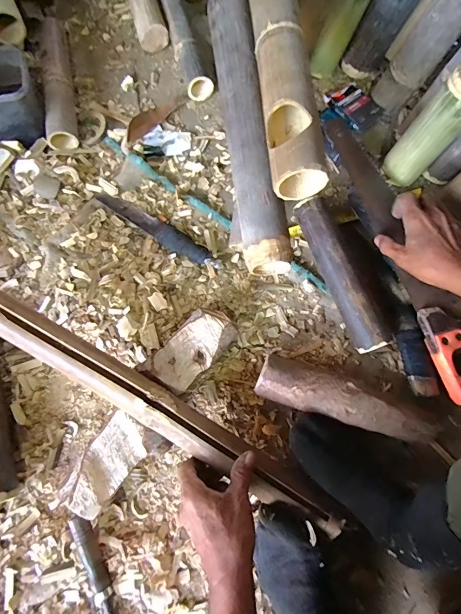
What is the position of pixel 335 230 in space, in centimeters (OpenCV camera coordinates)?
(16.9, -12.4, 57.4)

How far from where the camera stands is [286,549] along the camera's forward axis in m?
0.450

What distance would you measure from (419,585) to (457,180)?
0.579 m

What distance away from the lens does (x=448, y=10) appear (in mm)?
526

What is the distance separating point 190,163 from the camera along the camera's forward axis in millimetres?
673

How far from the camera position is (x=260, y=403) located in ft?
1.810

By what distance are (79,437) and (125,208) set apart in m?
0.390

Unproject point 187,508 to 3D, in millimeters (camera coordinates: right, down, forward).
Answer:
(-50, 233, 412)

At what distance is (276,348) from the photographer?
1.853ft

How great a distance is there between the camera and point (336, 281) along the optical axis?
0.564m

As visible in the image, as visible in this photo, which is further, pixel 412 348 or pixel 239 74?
pixel 412 348

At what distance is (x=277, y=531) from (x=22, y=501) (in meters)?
0.369

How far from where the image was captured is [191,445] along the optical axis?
1.534 feet

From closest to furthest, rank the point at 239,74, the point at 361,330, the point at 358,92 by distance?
1. the point at 239,74
2. the point at 361,330
3. the point at 358,92

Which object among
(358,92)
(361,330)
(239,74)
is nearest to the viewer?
(239,74)

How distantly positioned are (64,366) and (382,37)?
760 mm

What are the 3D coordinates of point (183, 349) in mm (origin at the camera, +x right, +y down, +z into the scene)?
(-70, 64, 533)

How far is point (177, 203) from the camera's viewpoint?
25.22 inches

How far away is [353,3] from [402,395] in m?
0.646

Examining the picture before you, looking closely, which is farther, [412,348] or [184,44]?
[184,44]

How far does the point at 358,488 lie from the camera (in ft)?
1.483

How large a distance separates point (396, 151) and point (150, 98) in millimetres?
481

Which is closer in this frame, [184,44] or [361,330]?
[361,330]
